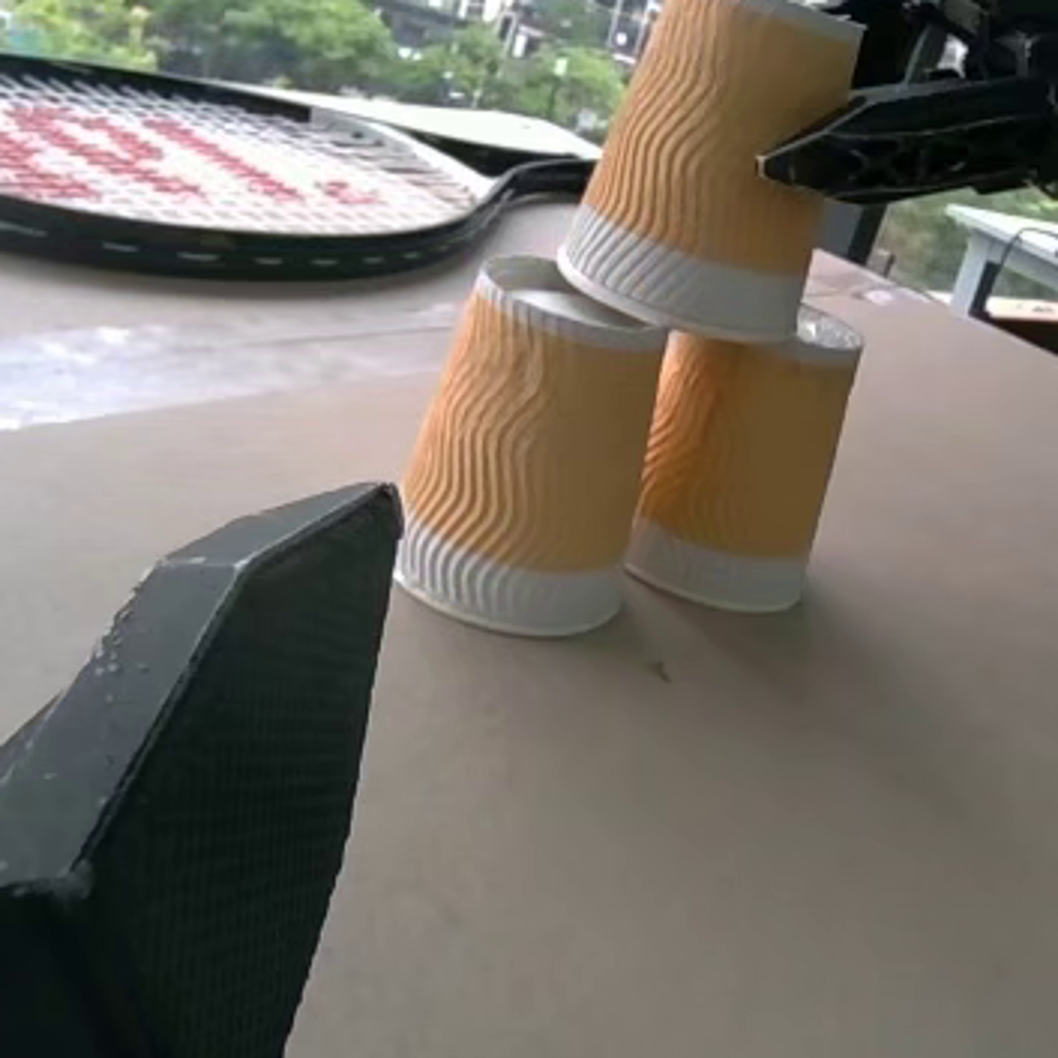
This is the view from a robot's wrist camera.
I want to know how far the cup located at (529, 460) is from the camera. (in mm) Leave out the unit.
303

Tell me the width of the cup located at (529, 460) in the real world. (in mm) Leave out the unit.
58

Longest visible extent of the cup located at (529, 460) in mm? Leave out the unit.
102

